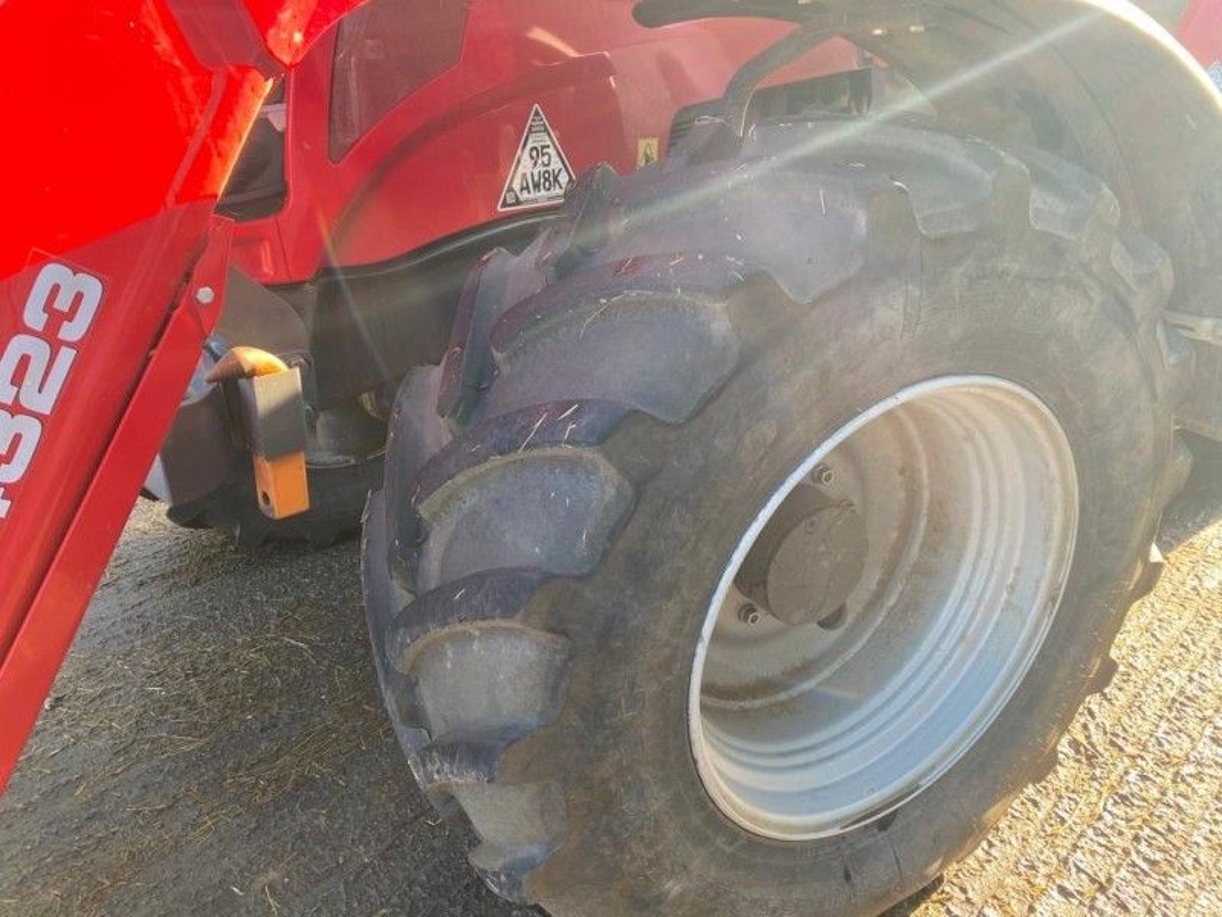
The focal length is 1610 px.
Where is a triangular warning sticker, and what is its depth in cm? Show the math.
Location: (536, 167)
Opposite edges: (526, 207), (543, 110)
Size in the image = sqrt((543 - 526)^2 + (207 - 110)^2) = 98 px
Actual size: about 15.0 cm
Distance from the camera = focal length * actual size / size in the image = 1610 * 15.0 / 98 = 246.4 cm
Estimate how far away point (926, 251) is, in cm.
178.8
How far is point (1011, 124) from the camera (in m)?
2.287
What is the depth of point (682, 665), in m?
1.779
